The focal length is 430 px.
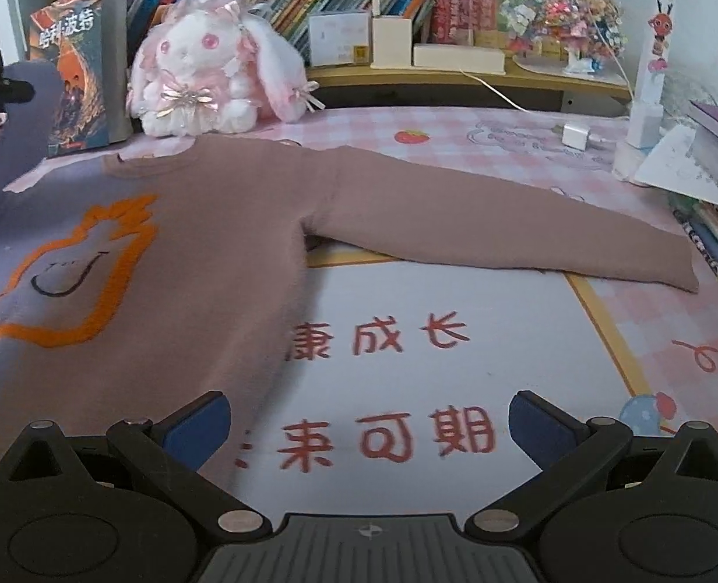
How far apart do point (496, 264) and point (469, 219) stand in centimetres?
5.1

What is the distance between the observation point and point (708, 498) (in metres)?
0.05

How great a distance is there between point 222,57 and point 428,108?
0.841 ft

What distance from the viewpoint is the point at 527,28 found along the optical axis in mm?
481

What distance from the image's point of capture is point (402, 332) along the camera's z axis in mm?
232

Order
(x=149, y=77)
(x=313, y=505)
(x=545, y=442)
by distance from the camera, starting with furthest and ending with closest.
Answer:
(x=149, y=77)
(x=313, y=505)
(x=545, y=442)

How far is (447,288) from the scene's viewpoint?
0.26m

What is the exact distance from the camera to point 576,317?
234 millimetres

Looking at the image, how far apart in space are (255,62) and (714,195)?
0.46 metres

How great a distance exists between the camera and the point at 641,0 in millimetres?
405

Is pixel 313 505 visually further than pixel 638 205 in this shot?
No

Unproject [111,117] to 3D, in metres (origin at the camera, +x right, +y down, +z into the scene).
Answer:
(-0.315, -0.221, 0.457)

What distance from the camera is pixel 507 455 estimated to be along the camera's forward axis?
0.17 meters

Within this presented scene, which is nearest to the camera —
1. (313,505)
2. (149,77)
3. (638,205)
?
(313,505)

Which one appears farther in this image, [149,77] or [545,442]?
[149,77]

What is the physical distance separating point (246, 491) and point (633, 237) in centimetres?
30.8

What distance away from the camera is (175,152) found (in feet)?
1.47

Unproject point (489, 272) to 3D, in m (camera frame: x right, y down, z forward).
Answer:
(0.082, -0.012, 0.266)

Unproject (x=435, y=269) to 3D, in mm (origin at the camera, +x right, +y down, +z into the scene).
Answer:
(48, -14, 271)

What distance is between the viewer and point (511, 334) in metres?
0.23

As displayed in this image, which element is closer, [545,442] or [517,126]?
[545,442]

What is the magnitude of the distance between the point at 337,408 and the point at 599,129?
475mm
